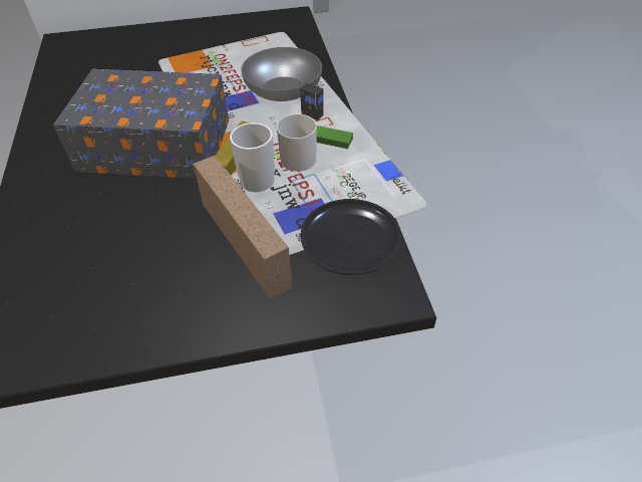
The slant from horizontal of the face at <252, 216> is 0°.
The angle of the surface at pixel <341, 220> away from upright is 90°.
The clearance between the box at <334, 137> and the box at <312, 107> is 0.031 m.
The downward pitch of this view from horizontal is 49°.
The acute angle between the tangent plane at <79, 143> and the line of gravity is 0°.
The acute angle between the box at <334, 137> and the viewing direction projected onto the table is 70°.
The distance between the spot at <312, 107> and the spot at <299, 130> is 0.091 m.
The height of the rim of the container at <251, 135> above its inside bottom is 0.090 m.
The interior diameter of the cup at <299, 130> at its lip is 0.065 m.
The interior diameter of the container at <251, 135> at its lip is 0.061 m.
